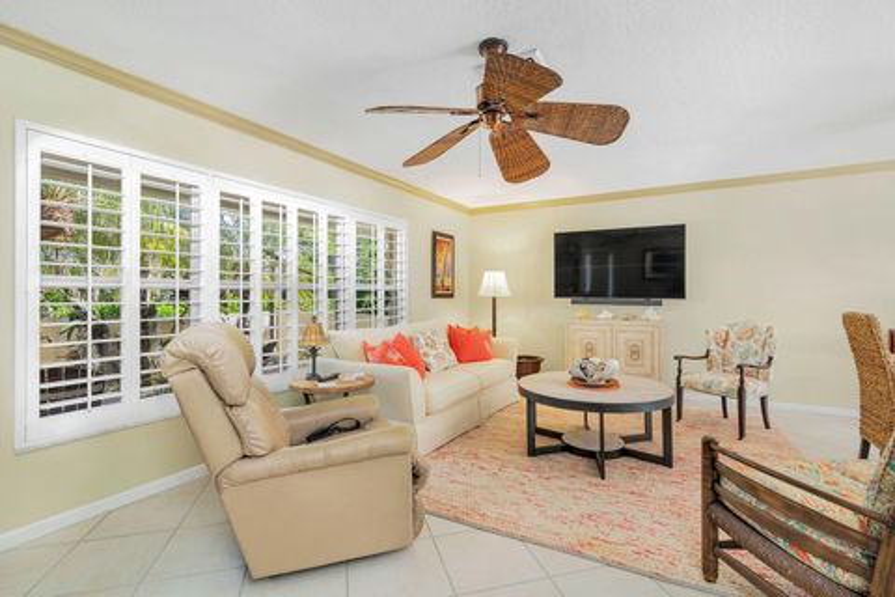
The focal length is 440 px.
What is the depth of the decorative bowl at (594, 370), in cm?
320.8
